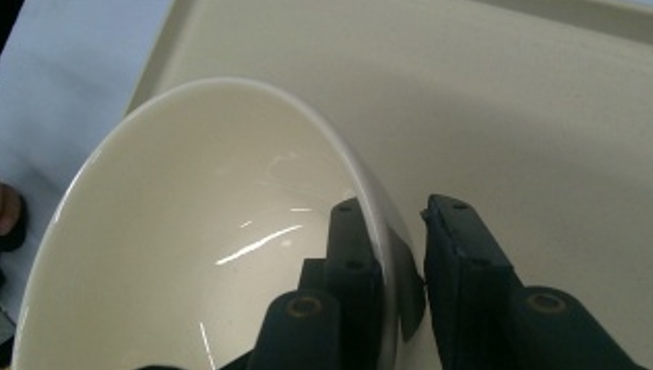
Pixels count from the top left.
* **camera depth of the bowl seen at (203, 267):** 6.9 in
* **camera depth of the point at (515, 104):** 7.1 in
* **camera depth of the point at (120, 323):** 6.7 in
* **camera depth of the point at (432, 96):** 7.8 in
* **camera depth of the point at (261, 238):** 6.7 in
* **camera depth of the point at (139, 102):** 11.2 in
